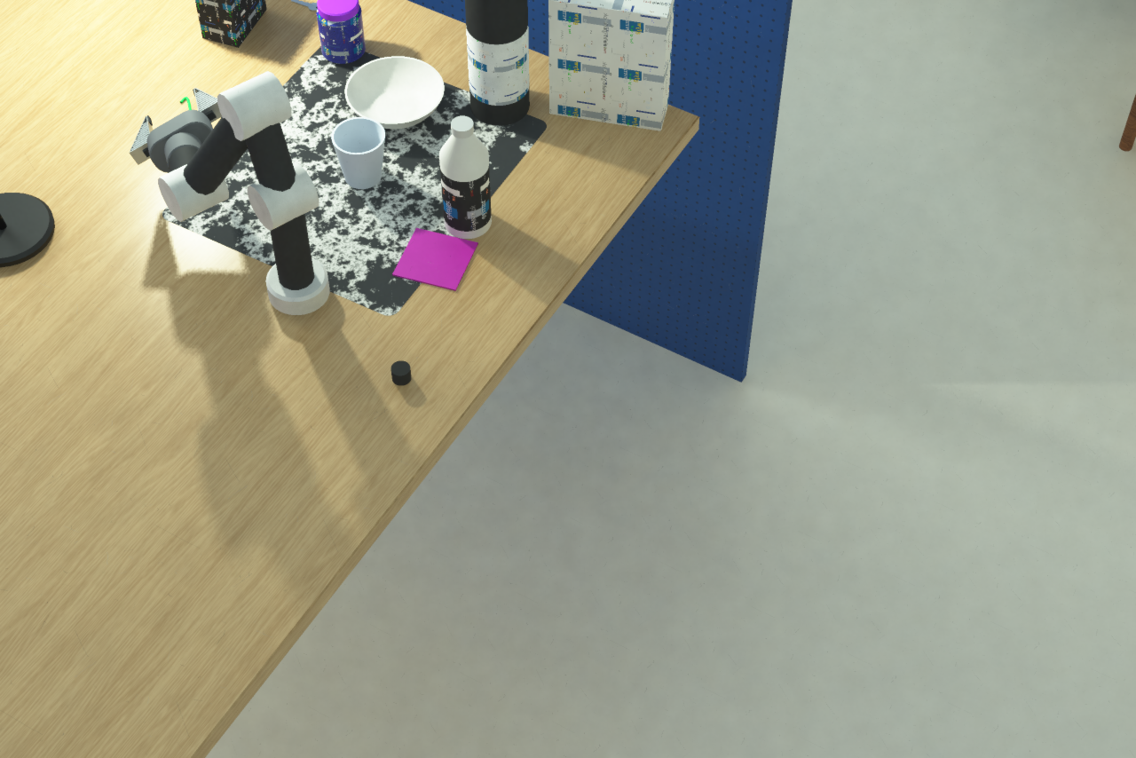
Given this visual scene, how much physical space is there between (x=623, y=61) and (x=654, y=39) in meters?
0.065

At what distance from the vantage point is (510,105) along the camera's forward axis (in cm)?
268.1

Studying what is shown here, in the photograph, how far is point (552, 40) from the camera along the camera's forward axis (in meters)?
2.612

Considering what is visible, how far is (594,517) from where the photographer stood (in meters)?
3.371

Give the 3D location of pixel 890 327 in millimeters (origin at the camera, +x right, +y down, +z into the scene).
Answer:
(639, -101, 3658)

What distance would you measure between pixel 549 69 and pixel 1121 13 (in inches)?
82.65

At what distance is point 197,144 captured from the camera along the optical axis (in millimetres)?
2449

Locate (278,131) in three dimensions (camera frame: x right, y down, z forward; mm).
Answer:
(-359, -306, 2286)

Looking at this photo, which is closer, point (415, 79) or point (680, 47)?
point (415, 79)

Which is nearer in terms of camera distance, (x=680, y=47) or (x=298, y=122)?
(x=298, y=122)

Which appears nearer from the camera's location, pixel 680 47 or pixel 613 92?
pixel 613 92

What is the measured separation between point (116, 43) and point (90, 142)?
0.217 metres

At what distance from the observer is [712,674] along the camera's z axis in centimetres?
316.9

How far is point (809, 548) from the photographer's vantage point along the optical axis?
10.929 feet

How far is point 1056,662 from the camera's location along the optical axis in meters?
3.185

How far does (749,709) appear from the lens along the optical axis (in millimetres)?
3126

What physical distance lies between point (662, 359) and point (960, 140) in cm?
90.5
